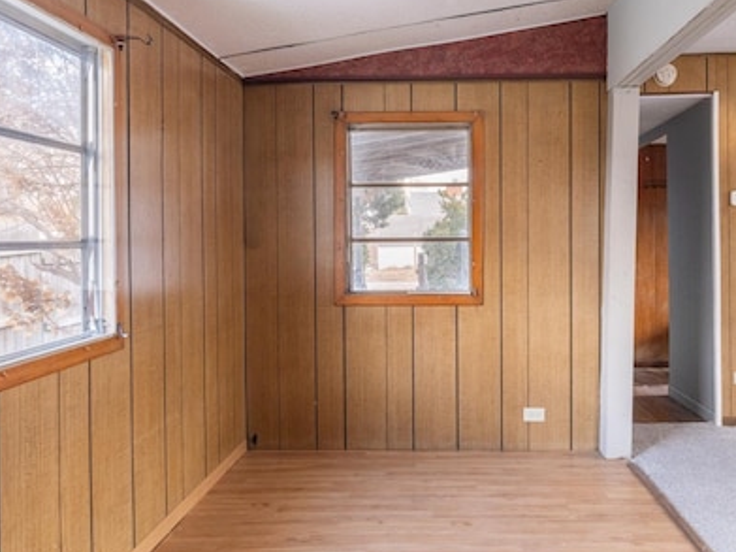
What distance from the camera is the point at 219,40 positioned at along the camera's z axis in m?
2.92

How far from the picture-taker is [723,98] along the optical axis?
355 cm

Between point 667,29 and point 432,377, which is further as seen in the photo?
point 432,377

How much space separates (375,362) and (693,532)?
190 centimetres

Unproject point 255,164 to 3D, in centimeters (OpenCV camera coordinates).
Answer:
(-69, -71, 361)

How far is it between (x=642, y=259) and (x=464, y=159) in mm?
3505

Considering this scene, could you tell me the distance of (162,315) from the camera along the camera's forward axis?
2657mm

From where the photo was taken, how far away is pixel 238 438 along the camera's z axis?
11.9ft

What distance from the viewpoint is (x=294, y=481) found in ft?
10.5

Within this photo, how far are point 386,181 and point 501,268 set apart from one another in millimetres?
898

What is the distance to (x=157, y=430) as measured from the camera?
263 centimetres

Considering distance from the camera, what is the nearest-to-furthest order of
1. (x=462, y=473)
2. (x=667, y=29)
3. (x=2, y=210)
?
(x=2, y=210) < (x=667, y=29) < (x=462, y=473)

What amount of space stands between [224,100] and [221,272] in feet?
3.24

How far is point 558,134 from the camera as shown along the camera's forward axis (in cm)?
333

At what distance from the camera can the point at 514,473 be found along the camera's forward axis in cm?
315

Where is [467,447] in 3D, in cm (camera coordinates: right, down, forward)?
(64, 106, 353)

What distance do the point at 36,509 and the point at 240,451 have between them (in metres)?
1.77

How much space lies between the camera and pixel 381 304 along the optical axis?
353cm

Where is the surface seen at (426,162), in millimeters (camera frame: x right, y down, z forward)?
(376, -712, 3468)

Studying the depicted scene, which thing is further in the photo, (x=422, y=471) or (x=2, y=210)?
(x=422, y=471)

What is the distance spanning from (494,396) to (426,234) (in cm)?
110

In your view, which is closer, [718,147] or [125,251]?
[125,251]

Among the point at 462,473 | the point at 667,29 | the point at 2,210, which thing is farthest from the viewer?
the point at 462,473
